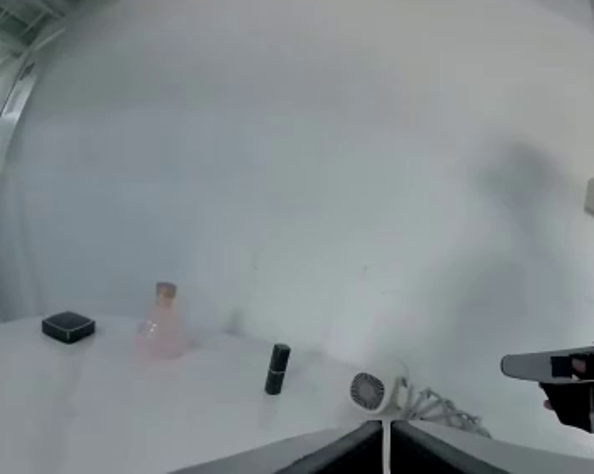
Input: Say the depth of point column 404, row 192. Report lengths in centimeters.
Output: ~52.0 cm
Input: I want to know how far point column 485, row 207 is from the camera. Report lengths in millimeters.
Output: ~456 mm
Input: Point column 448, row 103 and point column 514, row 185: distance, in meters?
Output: ~0.251 m
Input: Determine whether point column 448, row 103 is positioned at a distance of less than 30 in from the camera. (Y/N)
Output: Y
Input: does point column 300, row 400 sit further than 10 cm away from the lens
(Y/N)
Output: Y
